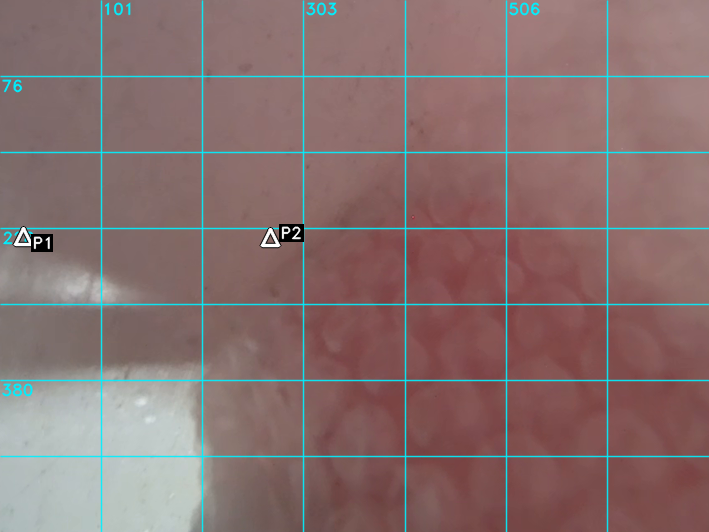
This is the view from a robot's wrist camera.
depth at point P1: 0.09 metres
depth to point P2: 0.10 metres
